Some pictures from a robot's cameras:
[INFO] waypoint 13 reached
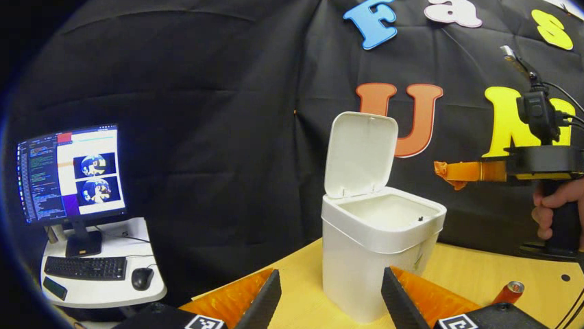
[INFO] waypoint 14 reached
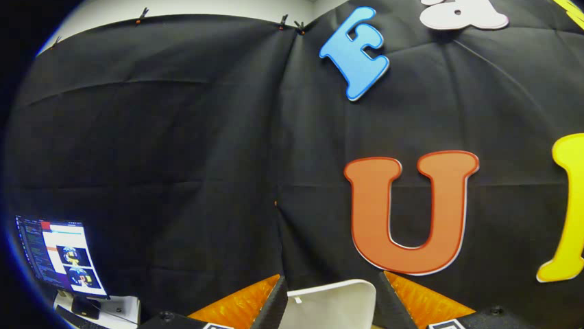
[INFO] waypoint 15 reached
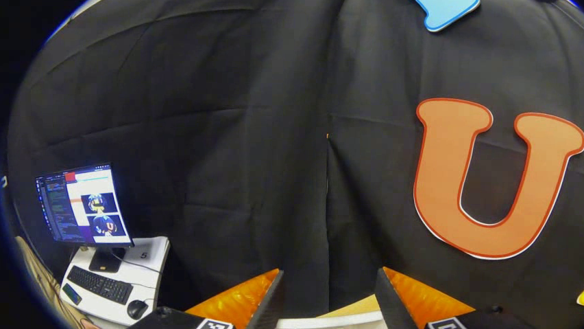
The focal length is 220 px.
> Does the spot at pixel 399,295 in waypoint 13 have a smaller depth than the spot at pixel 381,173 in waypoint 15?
Yes
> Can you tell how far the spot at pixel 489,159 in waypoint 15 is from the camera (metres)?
~0.251 m
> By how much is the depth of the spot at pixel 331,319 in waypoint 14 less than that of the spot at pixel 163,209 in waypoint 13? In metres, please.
0.585 m
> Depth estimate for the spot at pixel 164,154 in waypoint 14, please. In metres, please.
~0.638 m
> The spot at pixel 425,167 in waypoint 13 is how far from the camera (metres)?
~0.634 m
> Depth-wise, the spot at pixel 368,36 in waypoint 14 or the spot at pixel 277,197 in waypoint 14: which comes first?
The spot at pixel 368,36 in waypoint 14
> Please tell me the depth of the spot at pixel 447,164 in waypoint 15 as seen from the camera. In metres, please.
~0.328 m
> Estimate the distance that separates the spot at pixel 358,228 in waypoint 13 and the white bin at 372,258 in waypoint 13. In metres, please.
~0.060 m
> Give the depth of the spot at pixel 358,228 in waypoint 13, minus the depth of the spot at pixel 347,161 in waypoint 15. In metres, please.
-0.235 m
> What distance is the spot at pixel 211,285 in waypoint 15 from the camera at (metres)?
~0.804 m
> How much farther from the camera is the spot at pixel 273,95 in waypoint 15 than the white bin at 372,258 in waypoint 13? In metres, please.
0.283 m
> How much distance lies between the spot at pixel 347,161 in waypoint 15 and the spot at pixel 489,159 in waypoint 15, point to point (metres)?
~0.347 m
